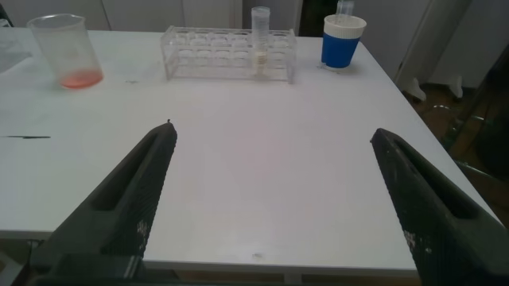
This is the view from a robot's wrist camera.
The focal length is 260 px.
Operator: How long is it, the paper cup at x=343, y=32? A rough figure will do. Reply in plain English.
Robot: That's around 95 mm.
Operator: In three-dimensional space, how far apart are the test tube at x=258, y=44 and the paper cup at x=343, y=32? A rough figure will do. Reply in plain English.
Robot: Straight line: 160 mm.
Operator: I'm curious how wide the paper cup at x=343, y=32 is. A rough figure will do. Reply in plain English.
Robot: That'd be about 65 mm.
Operator: Let me know the depth of the paper cup at x=343, y=32. A rough figure will do. Reply in plain English.
Robot: Roughly 470 mm.
